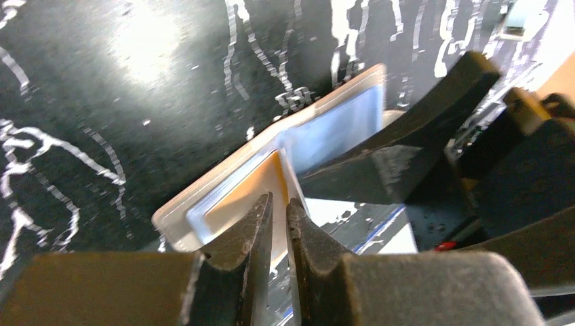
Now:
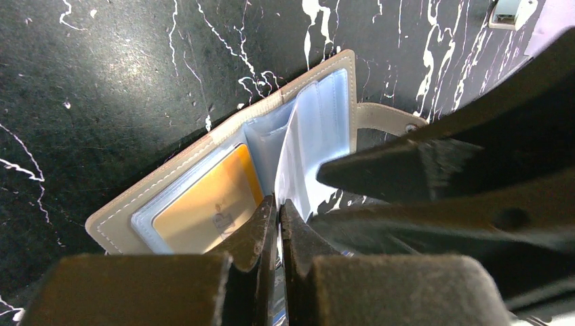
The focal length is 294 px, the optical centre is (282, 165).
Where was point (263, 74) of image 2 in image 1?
[297, 90]
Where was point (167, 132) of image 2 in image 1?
[218, 142]
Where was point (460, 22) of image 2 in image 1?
[472, 34]
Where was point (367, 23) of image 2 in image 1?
[387, 41]
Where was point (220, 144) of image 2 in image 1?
[258, 151]
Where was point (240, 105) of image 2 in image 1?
[276, 118]
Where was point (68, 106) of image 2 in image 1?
[146, 123]
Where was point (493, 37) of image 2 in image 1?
[502, 47]
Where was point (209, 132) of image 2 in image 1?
[249, 141]
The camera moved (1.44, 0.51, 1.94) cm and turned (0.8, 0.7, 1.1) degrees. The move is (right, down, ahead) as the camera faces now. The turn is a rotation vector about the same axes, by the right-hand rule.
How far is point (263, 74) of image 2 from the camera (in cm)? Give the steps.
In image 1: (297, 90)
Lens distortion: small
Without the rotation = (297, 90) rotated by (-0.8, -0.7, -1.1) degrees = (292, 94)
Shift in x = 292 - 263 = 29 px
Pixels from centre = 292 - 282 = 10 px
Depth = (focal length * move right - pixels from centre * move ahead) / shift = (294 * 1.44 - 10 * 1.94) / 29 = (423.36 - 19.4) / 29 = 403.96 / 29 = 13.9 cm
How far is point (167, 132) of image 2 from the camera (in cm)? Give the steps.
In image 1: (218, 142)
Lens distortion: small
Without the rotation = (218, 142) rotated by (-0.8, -0.7, -1.1) degrees = (214, 147)
Shift in x = 214 - 167 = 47 px
Pixels from centre = 214 - 282 = -68 px
Depth = (focal length * move right - pixels from centre * move ahead) / shift = (294 * 1.44 - (-68) * 1.94) / 47 = (423.36 - (-131.92)) / 47 = 555.28 / 47 = 11.8 cm
